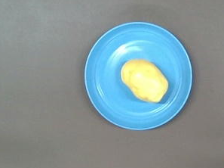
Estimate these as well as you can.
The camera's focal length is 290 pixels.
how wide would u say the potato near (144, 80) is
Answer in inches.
2.4 inches

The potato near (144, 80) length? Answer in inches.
My estimate is 3.6 inches.

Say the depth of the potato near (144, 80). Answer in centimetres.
The camera is 51.5 centimetres from the potato near (144, 80).

